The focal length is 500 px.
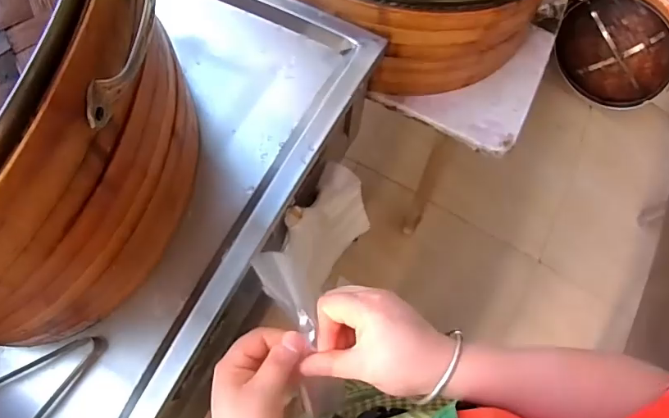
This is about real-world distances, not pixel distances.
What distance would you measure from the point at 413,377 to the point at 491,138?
424 millimetres

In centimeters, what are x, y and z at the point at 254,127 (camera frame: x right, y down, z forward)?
(-8.6, -8.8, 53.6)

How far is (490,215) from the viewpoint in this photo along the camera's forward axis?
141.0 centimetres

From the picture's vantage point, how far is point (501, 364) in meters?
0.329

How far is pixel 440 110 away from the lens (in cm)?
67.5

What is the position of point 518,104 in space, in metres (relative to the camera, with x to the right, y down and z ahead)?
(0.265, -0.152, 0.679)

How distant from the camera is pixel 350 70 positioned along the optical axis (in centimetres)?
53.0

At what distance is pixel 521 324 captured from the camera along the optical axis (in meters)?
1.332

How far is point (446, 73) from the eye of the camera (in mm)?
648

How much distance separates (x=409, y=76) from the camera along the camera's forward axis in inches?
25.60

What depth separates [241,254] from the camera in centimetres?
47.2

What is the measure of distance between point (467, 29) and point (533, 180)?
0.987 meters

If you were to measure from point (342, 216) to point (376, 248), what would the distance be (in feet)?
2.188

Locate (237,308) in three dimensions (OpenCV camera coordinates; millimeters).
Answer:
(-121, 123, 612)

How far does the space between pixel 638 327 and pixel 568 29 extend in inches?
35.98

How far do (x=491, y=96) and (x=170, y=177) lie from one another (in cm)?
46.8

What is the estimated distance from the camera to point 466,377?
328 mm
